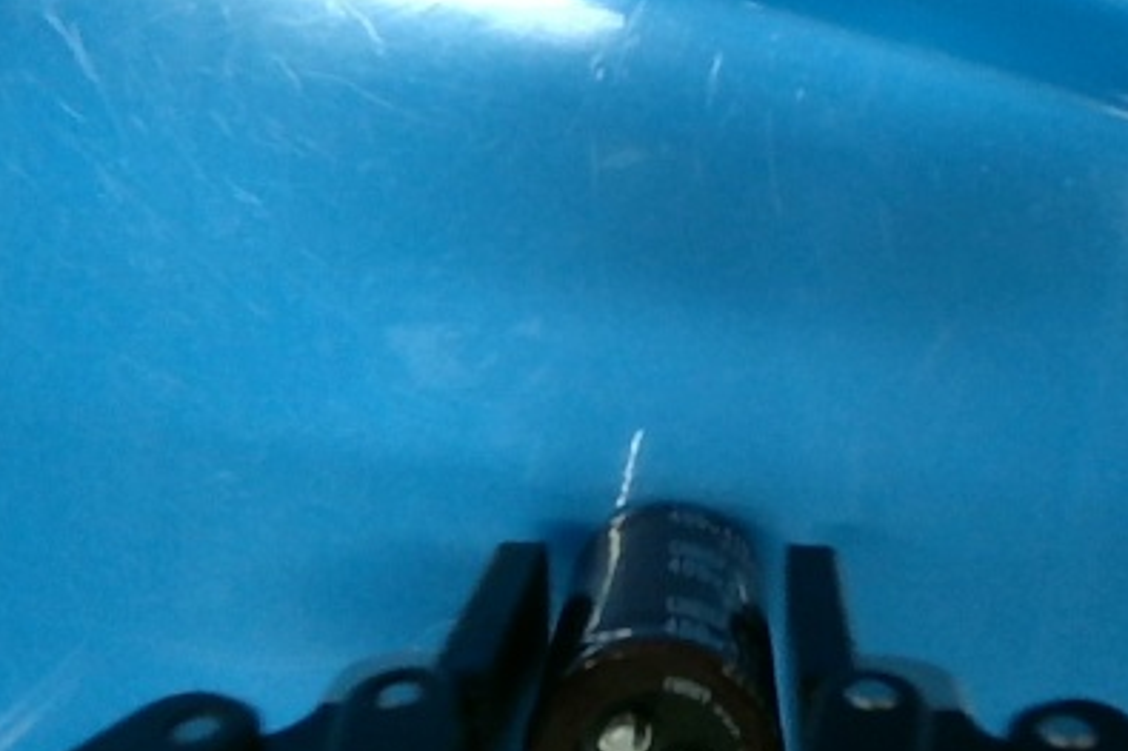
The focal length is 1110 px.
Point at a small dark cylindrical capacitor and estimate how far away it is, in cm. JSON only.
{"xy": [663, 692], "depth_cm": 12.7}
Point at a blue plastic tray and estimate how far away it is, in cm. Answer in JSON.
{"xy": [238, 252], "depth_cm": 15.9}
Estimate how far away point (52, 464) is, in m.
0.162
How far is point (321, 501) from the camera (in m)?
0.164
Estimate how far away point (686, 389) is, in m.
0.164
